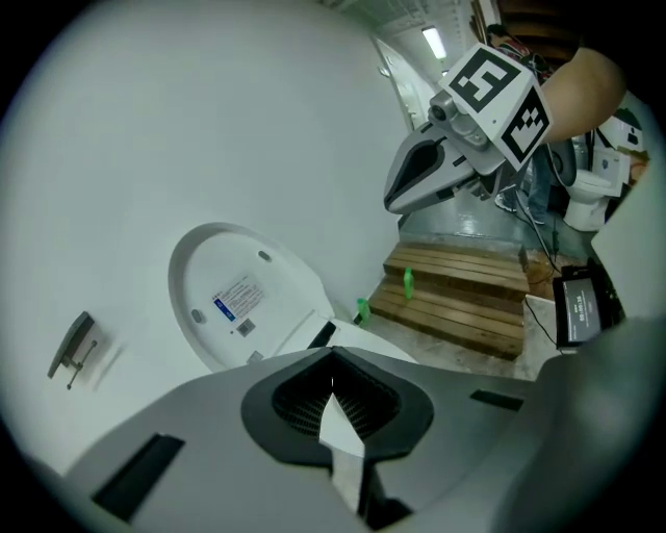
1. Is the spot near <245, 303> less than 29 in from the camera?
Yes.
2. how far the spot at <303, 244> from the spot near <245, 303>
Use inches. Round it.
14 in.
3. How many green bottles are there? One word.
Two
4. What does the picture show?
A fisheye view from a gripper in a bathroom-like space shows a white toilet seat, a toilet paper holder on a white wall, brown steps and another gripper with black-and-white markers.
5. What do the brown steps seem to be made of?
Wooden planks
